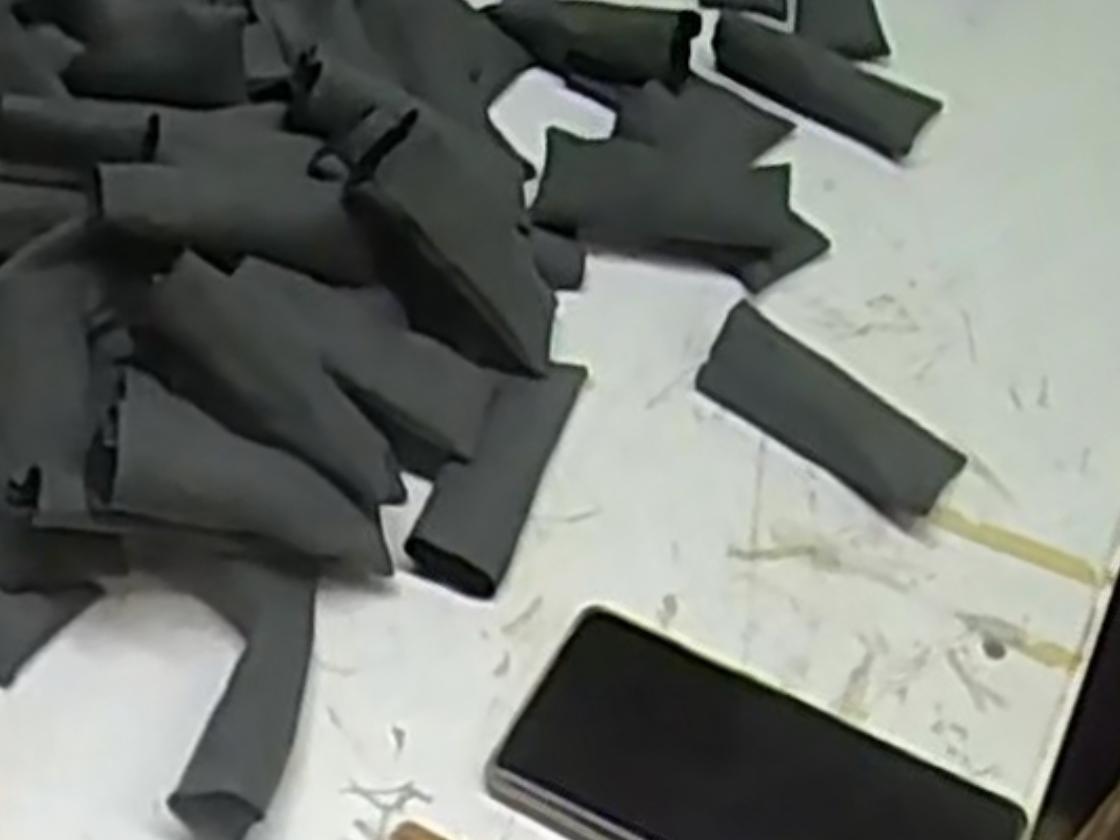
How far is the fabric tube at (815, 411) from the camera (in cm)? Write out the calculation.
Endpoints: (715, 338), (939, 498)
Real span ~ 10.4 cm
Span in the image = sqrt((939 - 715)**2 + (498 - 338)**2) = 275 px
Focal length ~ 1600 px
Distance = focal length * real span / span in the image = 1600 * 10.4 / 275 = 60.5 cm
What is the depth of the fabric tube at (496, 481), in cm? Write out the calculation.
Endpoints: (554, 362), (452, 590)
Real span ~ 9.2 cm
Span in the image = sqrt((554 - 452)**2 + (590 - 362)**2) = 250 px
Distance = focal length * real span / span in the image = 1600 * 9.2 / 250 = 58.9 cm
